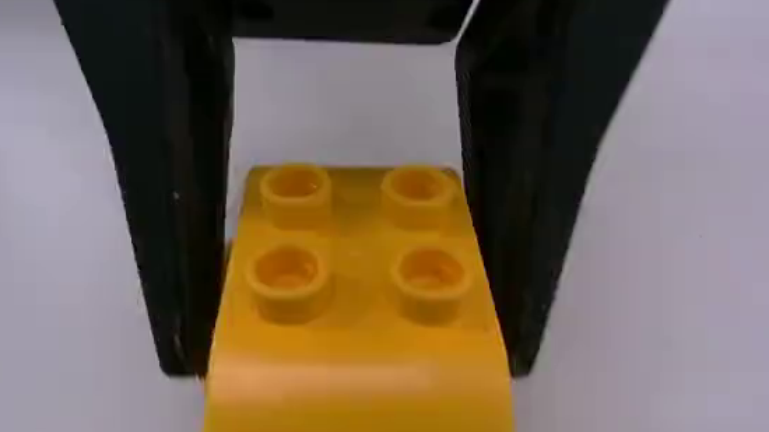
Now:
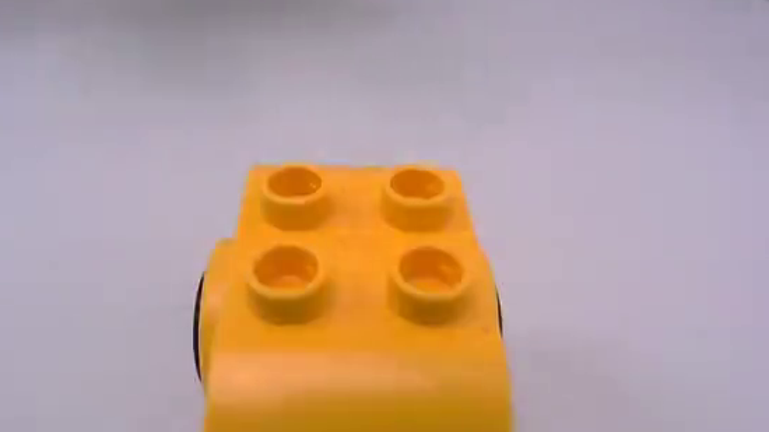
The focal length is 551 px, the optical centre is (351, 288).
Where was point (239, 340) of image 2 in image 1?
moved
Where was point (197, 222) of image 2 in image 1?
hidden
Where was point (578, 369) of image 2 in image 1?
out of view
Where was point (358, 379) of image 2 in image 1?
moved
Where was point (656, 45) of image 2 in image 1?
out of view
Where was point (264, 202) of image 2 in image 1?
moved
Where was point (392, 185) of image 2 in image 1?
moved
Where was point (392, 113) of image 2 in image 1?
[674, 160]
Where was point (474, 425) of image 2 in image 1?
moved
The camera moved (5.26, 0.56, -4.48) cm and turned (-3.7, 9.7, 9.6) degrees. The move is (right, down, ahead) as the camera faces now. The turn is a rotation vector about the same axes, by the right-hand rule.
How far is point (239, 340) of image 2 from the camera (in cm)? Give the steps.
Same point in image 1: it moved, so can't triangulate
Estimated depth ~ 6.5 cm
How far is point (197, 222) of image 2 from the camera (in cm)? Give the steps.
Same point in image 1: hidden, so can't triangulate
Estimated depth ~ 20.0 cm
